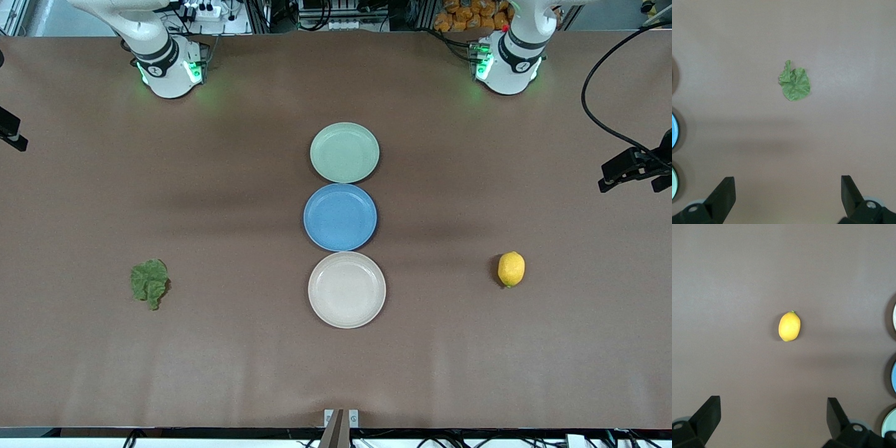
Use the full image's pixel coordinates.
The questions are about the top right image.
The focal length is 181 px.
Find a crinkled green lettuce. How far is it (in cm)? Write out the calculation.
Position in the image: (795, 85)
Edge pixels: (786, 60), (801, 99)
Apparent span = sqrt((801 - 786)**2 + (99 - 60)**2) = 42 px
Real span ~ 14.0 cm
Depth = focal length * real span / apparent span = 181 * 14.0 / 42 = 60.3 cm
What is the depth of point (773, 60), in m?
0.621
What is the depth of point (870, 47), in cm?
60.6
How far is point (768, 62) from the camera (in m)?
0.623
